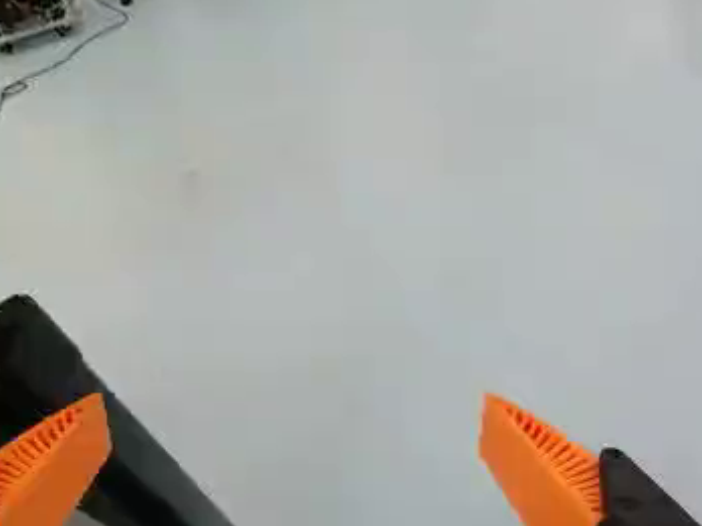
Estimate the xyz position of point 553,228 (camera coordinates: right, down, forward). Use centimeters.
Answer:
(51.9, -8.4, 132.9)

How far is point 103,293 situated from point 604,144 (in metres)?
1.53

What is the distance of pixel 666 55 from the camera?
190.7cm

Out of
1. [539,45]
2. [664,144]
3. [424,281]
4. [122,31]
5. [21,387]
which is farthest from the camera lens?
[122,31]

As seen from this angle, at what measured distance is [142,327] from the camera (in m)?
1.18

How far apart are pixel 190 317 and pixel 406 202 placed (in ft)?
2.28

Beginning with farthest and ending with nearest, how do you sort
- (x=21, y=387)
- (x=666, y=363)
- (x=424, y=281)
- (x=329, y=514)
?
(x=424, y=281), (x=666, y=363), (x=329, y=514), (x=21, y=387)

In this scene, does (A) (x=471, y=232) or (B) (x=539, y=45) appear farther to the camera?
(B) (x=539, y=45)

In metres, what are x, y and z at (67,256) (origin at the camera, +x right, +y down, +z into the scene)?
(-0.867, -0.020, 1.392)

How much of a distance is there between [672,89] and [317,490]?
1730mm

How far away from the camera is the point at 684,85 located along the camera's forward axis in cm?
176.0

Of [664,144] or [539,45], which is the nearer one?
[664,144]

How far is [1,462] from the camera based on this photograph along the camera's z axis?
12.2cm

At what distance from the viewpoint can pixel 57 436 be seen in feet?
0.45

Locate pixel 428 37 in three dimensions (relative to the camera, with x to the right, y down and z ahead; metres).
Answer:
(0.319, -0.954, 2.177)

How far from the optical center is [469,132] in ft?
5.50

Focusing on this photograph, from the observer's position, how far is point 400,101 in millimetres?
1838

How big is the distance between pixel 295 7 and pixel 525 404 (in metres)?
2.35

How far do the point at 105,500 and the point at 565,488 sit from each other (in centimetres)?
19.5

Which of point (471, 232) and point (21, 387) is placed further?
point (471, 232)

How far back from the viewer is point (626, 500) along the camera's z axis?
0.412 ft

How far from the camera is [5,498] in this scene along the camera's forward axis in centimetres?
11.0

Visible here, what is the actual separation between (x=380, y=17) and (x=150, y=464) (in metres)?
2.49
